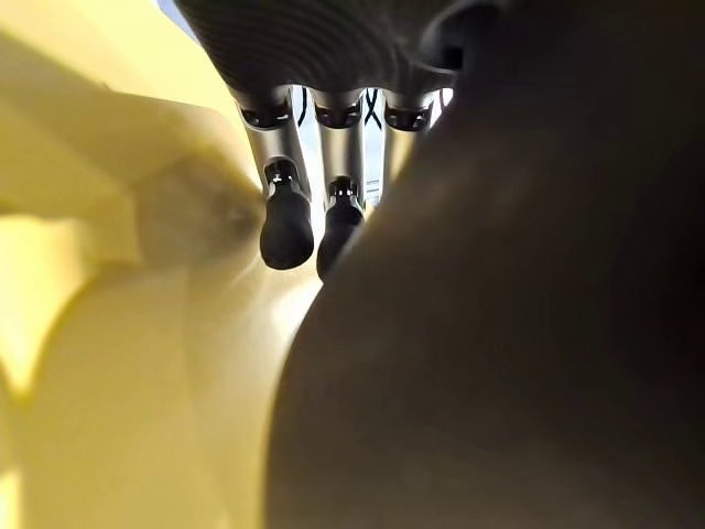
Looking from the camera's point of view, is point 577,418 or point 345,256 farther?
point 345,256

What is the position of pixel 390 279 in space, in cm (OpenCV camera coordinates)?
(0.6, -0.1, 6.9)

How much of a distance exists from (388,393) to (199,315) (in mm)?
74

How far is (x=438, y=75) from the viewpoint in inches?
2.54

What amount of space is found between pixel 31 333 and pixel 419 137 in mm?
99

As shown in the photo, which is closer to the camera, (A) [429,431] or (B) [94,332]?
(A) [429,431]

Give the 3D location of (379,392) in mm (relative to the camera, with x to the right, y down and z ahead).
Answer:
(4, 22, 70)

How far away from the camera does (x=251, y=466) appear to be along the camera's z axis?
0.10 metres

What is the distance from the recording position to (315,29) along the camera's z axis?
0.06m

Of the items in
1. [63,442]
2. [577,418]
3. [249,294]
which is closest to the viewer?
[577,418]

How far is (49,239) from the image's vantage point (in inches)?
3.20

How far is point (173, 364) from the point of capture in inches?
3.86

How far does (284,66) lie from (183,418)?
89 mm

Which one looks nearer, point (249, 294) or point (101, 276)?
point (101, 276)

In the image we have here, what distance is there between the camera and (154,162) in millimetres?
117

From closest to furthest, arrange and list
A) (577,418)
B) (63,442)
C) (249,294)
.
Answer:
1. (577,418)
2. (63,442)
3. (249,294)

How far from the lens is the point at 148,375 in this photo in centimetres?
9.1

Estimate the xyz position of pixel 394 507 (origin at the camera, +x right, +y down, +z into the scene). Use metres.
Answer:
(0.007, 0.044, 0.068)

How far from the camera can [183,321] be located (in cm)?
10.7

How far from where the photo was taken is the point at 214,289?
0.12m

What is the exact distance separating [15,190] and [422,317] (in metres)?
0.09

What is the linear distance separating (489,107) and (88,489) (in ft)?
0.34

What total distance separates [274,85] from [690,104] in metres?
0.07
